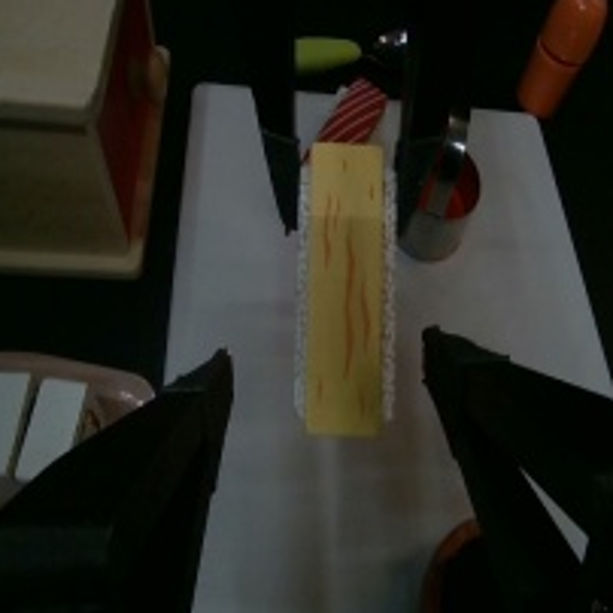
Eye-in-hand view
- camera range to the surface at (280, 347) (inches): 11.5
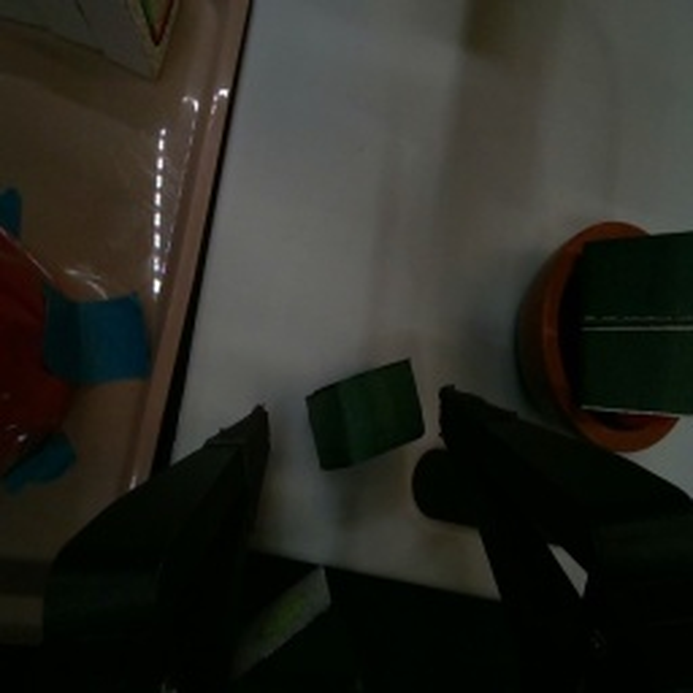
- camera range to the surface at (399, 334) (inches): 7.6
